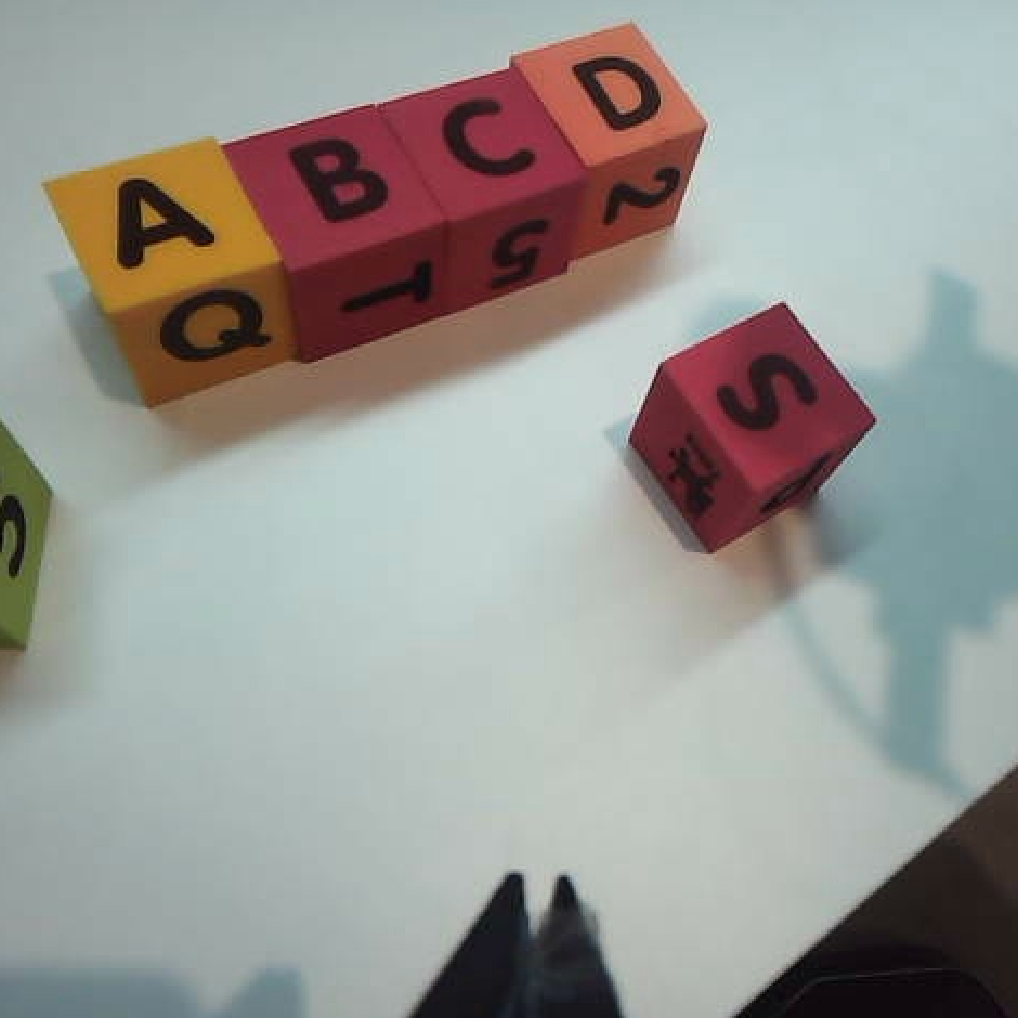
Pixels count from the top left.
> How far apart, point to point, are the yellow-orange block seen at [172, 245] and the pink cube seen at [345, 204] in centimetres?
Best guess: 5.1 centimetres.
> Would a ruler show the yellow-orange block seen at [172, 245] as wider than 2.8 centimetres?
yes
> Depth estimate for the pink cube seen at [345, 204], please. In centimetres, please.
29.9 centimetres.
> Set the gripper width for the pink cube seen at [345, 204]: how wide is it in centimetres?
About 4.9 centimetres, judging by the image.
